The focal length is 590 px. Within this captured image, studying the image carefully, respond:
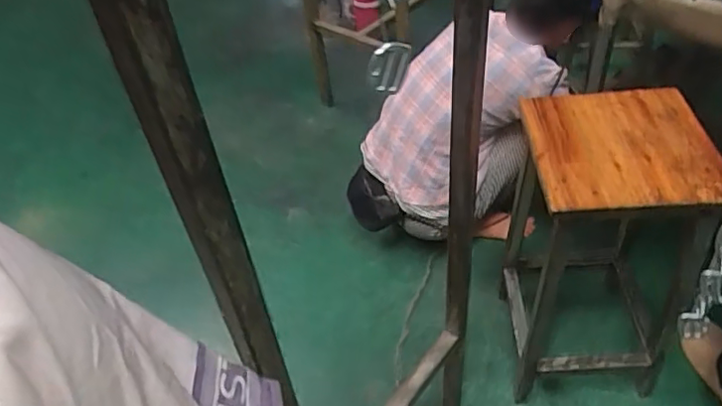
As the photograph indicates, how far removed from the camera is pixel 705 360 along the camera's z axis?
48.41 inches

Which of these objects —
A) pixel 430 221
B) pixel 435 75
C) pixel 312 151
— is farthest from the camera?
pixel 312 151

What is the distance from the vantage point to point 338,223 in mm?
1806

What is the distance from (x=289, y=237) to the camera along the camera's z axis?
189.1 centimetres

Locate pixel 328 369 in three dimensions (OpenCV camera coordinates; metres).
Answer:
(-0.079, 0.418, 1.517)

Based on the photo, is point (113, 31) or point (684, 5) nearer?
point (113, 31)

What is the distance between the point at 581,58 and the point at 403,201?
1.069m

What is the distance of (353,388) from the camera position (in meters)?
1.463

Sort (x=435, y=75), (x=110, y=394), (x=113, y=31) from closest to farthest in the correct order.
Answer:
(x=110, y=394)
(x=113, y=31)
(x=435, y=75)

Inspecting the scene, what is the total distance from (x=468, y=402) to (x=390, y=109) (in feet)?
2.411

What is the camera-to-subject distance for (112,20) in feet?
1.074

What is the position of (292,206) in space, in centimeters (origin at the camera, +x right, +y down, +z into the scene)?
(-21.8, 1.2, 194.9)

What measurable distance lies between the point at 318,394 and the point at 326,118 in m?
0.915

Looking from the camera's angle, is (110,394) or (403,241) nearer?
(110,394)

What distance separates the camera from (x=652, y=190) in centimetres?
88.9

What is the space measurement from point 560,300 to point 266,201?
3.404 ft

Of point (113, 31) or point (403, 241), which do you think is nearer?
point (113, 31)

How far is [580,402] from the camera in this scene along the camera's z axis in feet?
4.383

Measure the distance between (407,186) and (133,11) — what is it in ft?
3.885

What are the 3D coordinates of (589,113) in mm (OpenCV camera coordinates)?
(421, -165, 1051)

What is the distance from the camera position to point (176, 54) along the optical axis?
1.167ft

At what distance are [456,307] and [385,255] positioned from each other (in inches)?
24.37

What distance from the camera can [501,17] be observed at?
4.655 feet
